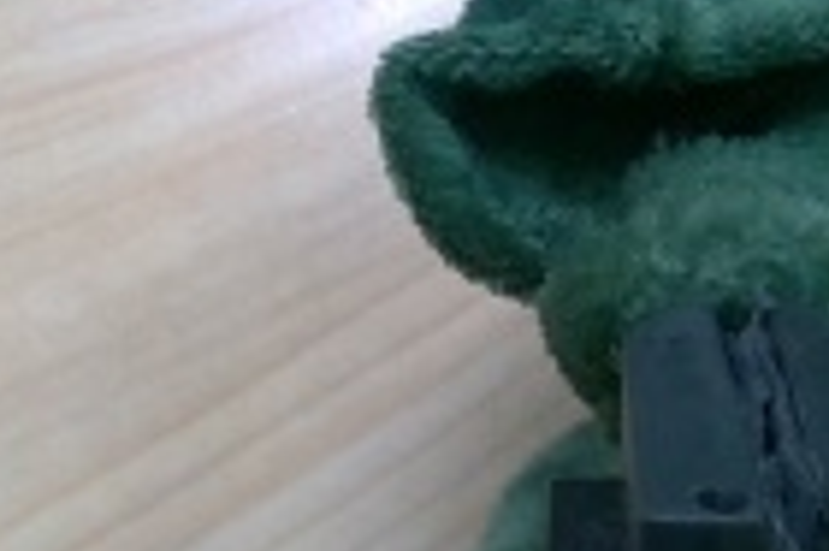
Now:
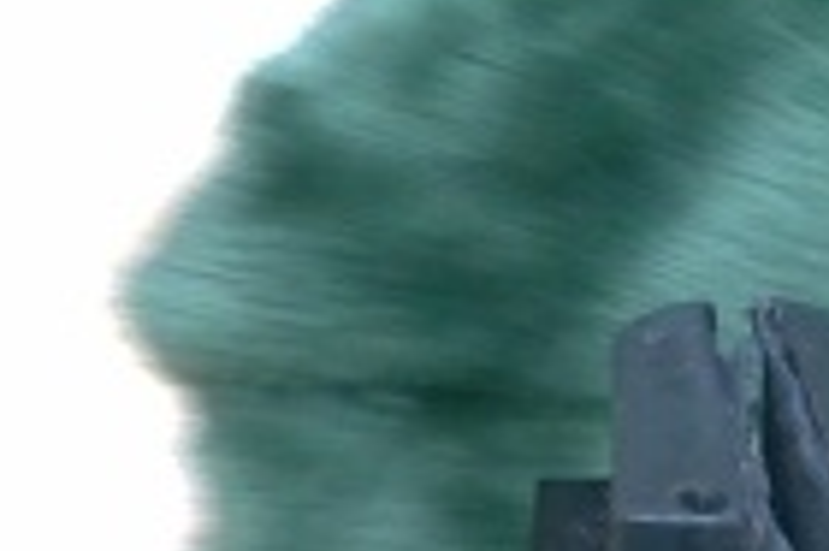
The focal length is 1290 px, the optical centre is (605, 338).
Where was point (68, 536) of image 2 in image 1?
out of view
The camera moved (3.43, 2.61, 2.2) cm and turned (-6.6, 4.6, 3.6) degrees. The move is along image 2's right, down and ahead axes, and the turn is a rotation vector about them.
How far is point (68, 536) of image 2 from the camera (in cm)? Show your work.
Match in image 1: out of view, so can't triangulate
Depth: about 16.6 cm
